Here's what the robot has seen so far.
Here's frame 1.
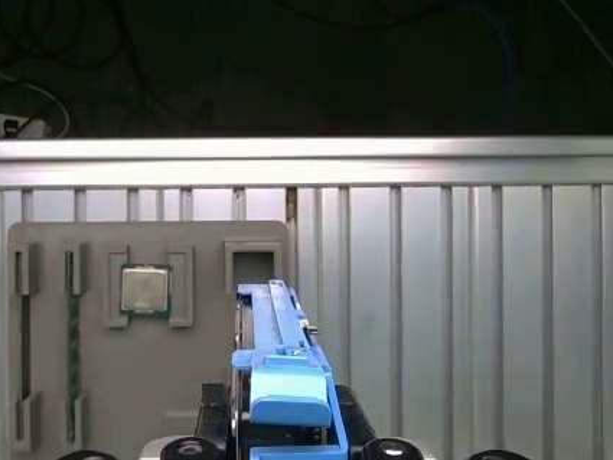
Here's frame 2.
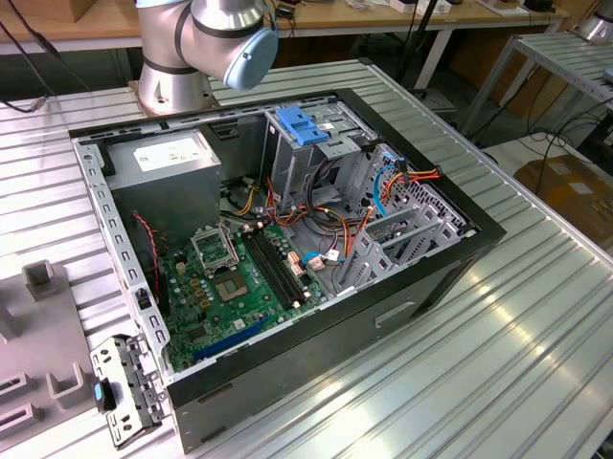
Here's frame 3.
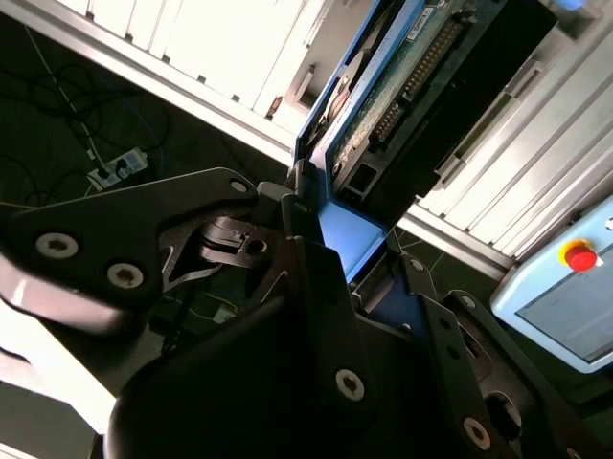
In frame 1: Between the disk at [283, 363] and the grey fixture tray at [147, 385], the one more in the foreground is the disk.
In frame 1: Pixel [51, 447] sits 41 cm from the camera.
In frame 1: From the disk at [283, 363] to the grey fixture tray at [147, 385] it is 30 cm.
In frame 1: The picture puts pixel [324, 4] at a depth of 123 cm.
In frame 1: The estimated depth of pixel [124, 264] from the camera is 40 cm.
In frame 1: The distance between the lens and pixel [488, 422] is 46 cm.
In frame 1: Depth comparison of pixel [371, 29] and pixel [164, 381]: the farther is pixel [371, 29].
